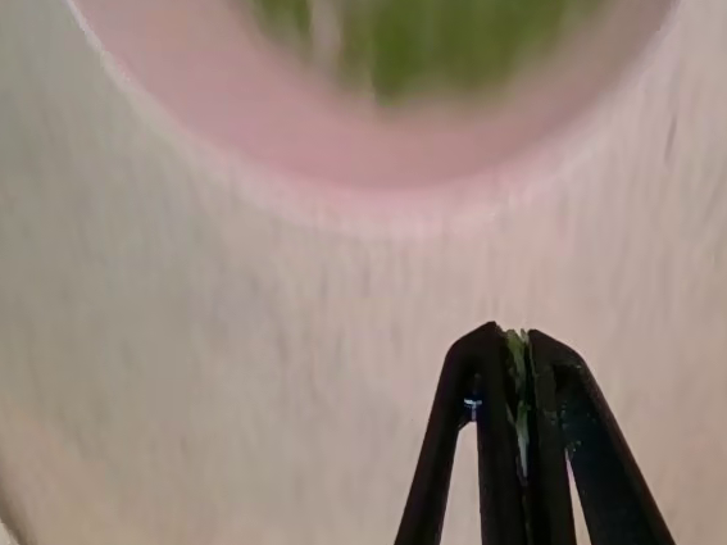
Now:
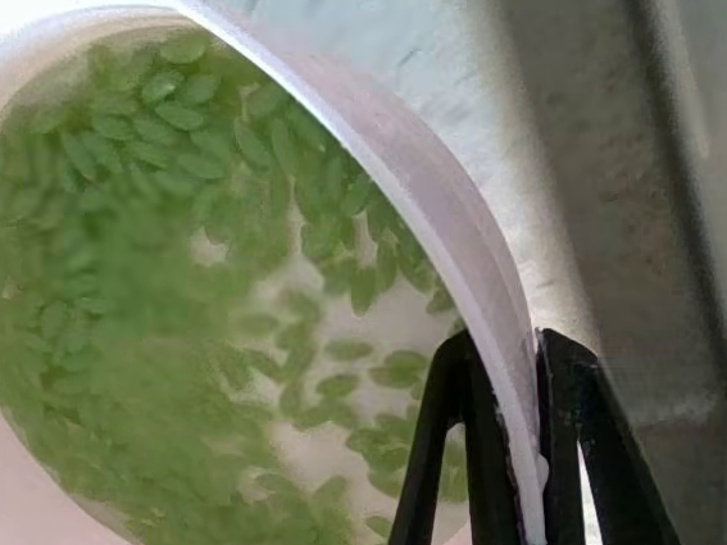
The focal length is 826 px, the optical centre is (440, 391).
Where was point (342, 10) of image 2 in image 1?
out of view
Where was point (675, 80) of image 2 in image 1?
out of view
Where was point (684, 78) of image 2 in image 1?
out of view
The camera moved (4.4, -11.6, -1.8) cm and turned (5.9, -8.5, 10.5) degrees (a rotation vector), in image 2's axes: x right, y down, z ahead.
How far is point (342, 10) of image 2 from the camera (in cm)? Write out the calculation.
In image 1: out of view, so can't triangulate
Depth ≈ 15.5 cm
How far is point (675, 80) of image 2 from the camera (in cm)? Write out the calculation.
In image 1: out of view, so can't triangulate
Depth ≈ 33.5 cm
